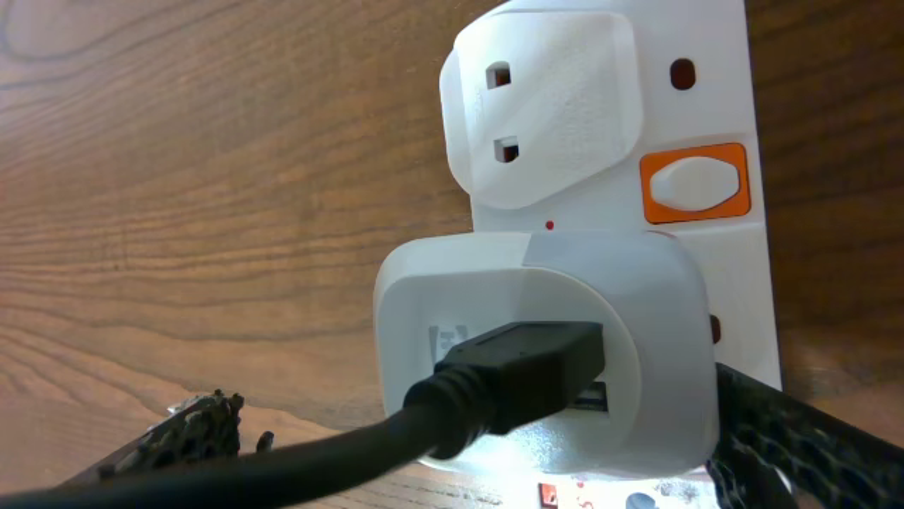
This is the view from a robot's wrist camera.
How do I reposition the tool tip sideways and up or down so it's aimed at the white adapter at (469, 283)?
(A) right: 0.004 m / down: 0.031 m (B) right: 0.004 m / up: 0.031 m
Answer: (B) right: 0.004 m / up: 0.031 m
How far off is the white adapter at (469, 283) from whoever took this picture?
(A) 0.085 m (B) 0.328 m (C) 0.167 m (D) 0.645 m
Answer: (A) 0.085 m
